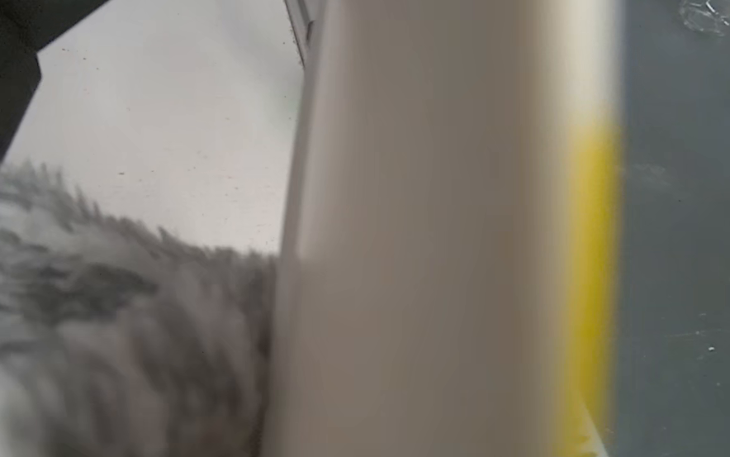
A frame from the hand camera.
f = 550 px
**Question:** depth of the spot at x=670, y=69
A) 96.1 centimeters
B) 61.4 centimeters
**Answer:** B)

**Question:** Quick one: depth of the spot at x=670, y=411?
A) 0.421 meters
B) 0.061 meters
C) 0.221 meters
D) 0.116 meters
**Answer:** A)

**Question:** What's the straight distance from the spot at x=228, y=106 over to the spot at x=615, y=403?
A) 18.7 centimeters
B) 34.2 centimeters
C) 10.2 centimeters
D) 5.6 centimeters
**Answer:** B)

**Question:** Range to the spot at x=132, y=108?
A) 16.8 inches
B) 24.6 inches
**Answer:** A)

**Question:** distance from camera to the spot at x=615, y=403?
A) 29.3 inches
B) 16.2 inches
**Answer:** B)

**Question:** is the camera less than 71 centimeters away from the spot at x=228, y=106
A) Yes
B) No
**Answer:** A)

